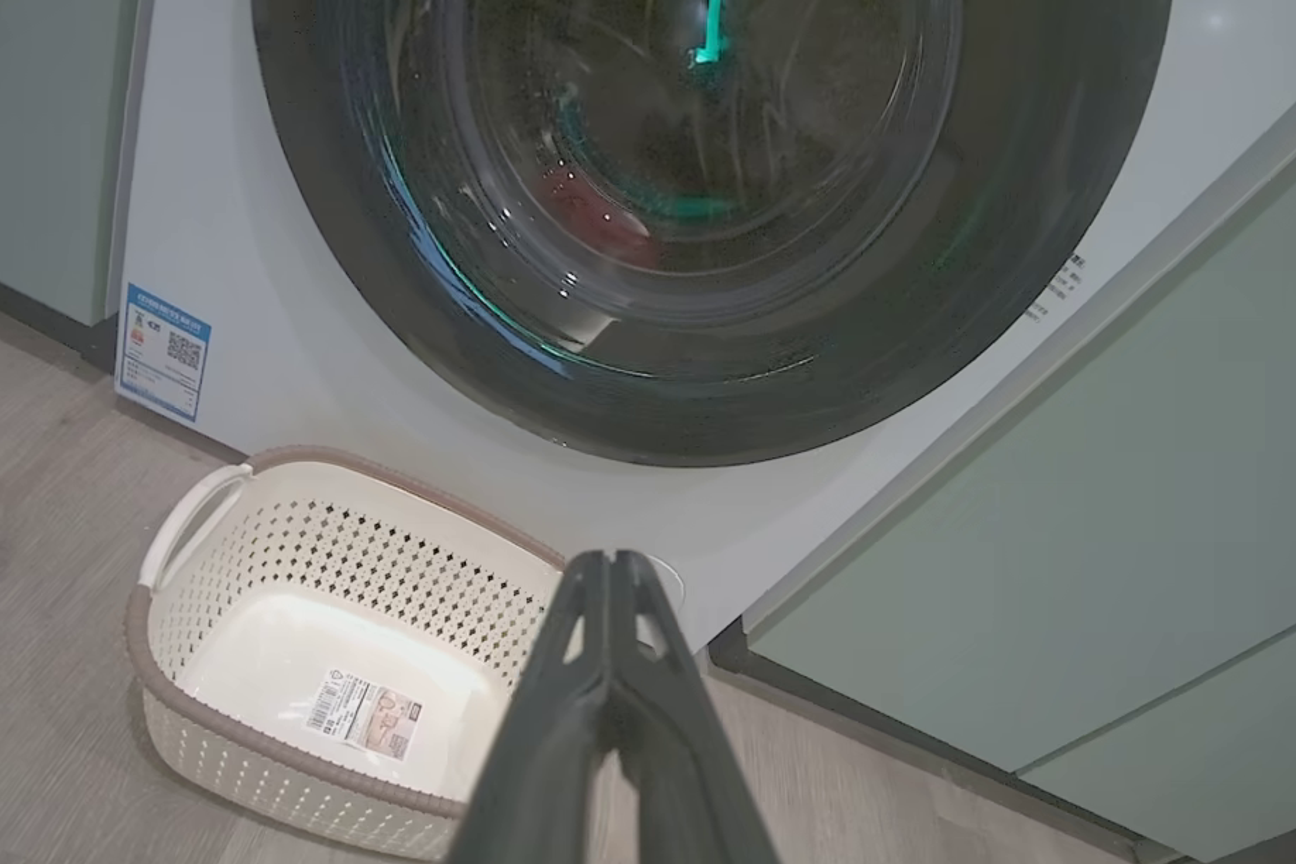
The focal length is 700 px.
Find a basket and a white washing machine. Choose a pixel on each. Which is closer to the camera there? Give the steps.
Basket: pixel (340, 597), depth ≈ 59.7 cm
White washing machine: pixel (641, 259), depth ≈ 48.9 cm
Depths: 48.9 < 59.7
Closer to the camera: white washing machine
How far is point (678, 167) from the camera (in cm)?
45.2
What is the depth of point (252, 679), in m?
0.527
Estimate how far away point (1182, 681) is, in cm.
70.3
